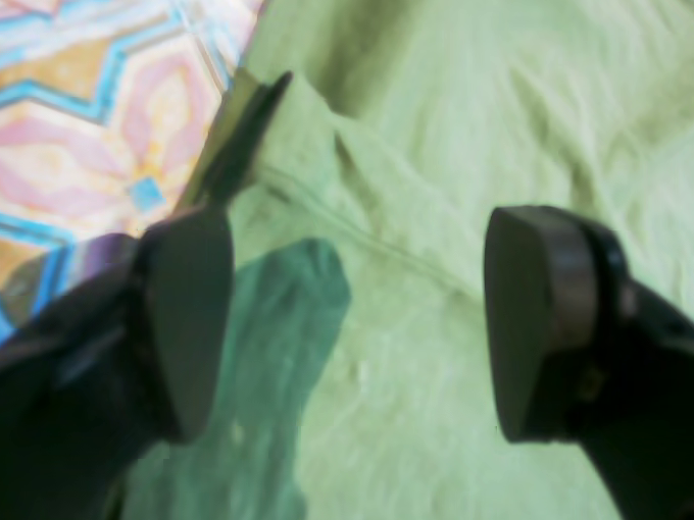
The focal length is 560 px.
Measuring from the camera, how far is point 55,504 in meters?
0.07

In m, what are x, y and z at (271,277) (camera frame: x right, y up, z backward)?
(-0.022, -0.005, -0.169)

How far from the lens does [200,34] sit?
0.16 meters

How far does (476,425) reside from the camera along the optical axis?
0.704 feet

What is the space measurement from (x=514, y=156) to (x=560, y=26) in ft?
0.22

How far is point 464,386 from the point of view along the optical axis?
211 mm

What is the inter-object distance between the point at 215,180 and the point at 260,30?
0.157 feet

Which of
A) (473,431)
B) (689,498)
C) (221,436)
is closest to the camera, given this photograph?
(689,498)

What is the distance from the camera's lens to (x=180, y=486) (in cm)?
15.1

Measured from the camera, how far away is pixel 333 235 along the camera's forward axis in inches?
7.13

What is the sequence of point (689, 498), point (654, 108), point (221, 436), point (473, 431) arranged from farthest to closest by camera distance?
point (654, 108), point (473, 431), point (221, 436), point (689, 498)

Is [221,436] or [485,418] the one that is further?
[485,418]

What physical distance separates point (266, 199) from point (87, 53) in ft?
0.19

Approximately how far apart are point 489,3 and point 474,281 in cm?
11.0

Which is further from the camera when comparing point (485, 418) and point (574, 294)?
point (485, 418)

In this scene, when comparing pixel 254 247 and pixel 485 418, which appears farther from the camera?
pixel 485 418

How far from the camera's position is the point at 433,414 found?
203mm

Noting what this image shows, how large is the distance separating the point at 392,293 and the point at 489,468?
8.7cm

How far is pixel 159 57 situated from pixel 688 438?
0.15 m

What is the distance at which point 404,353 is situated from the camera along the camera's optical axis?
19.6 centimetres

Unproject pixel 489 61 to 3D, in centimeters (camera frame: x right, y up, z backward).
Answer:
(5.7, 7.8, -21.9)

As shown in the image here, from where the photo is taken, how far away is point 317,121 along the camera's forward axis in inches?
7.03

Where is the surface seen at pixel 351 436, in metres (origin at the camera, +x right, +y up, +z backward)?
(0.002, -0.059, -0.184)
